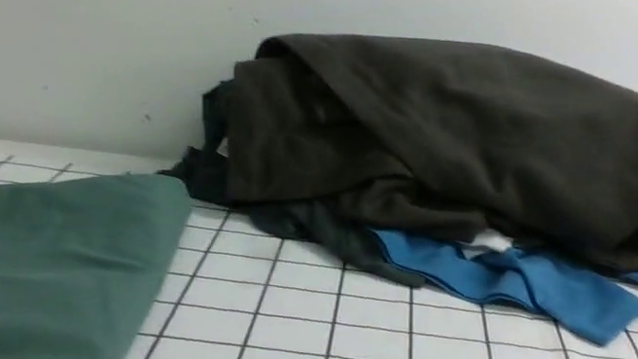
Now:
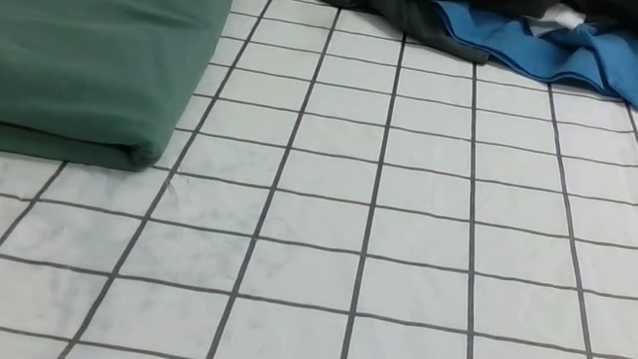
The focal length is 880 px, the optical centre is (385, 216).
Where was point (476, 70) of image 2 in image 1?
[412, 294]
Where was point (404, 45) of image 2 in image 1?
[344, 272]
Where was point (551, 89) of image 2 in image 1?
[484, 310]
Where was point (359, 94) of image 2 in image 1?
[300, 324]
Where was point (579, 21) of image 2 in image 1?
[506, 245]
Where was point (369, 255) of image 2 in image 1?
out of view
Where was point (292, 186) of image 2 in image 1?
out of view
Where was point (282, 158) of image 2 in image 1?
out of view
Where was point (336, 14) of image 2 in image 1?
[279, 244]
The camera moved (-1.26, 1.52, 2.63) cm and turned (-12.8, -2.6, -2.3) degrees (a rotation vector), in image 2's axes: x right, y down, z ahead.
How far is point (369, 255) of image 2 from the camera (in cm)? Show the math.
Match in image 1: out of view, so can't triangulate
Depth by eye ≈ 38.2 cm
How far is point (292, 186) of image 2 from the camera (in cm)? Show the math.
Match in image 1: out of view, so can't triangulate
Depth by eye ≈ 42.0 cm
